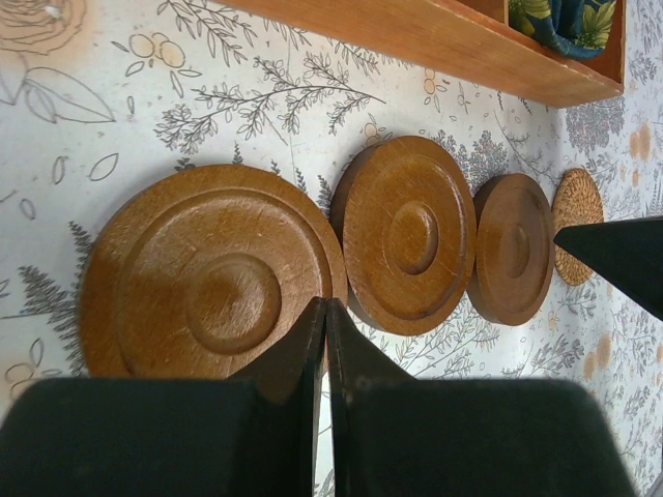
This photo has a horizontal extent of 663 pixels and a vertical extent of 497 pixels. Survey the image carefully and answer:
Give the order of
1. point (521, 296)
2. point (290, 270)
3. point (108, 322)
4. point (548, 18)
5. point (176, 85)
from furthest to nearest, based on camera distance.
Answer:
point (521, 296) > point (548, 18) > point (290, 270) > point (176, 85) > point (108, 322)

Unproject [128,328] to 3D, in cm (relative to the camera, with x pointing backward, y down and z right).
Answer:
(-13.5, 2.5, -6.9)

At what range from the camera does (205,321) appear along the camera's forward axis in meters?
0.15

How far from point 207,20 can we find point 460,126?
0.17m

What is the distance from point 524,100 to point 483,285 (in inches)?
6.02

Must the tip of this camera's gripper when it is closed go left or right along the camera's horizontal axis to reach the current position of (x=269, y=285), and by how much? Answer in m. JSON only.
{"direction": "left", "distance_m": 0.023}

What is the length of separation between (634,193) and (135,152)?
0.54m

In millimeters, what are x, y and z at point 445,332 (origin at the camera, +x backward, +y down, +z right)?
(-257, 50, 72)

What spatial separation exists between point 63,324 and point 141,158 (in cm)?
6.2

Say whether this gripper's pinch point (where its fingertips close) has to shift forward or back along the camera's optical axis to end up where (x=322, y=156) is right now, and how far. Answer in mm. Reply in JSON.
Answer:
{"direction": "forward", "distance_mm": 43}

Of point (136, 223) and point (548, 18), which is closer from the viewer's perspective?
point (136, 223)

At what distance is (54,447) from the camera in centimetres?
3.0

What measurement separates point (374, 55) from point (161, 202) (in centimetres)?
13.8

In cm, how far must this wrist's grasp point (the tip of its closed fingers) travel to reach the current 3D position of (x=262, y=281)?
3.2

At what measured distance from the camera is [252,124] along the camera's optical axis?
6.65 inches

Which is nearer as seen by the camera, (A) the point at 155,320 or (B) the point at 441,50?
(A) the point at 155,320

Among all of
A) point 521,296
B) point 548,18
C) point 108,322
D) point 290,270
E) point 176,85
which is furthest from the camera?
point 521,296

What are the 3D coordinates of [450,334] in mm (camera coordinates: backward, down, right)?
(-259, 52, 75)

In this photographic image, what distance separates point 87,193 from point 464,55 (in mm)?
196

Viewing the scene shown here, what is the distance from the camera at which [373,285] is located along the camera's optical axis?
0.669 feet

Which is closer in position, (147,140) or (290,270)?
(147,140)

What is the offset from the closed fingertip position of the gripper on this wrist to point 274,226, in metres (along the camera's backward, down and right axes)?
(-0.018, -0.030, -0.021)

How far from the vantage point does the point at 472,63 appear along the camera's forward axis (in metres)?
0.23

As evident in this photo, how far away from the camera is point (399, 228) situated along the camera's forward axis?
0.706ft

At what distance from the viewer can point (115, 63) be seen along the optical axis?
137 millimetres

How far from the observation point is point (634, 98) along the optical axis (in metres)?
0.46

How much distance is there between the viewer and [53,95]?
0.13 metres
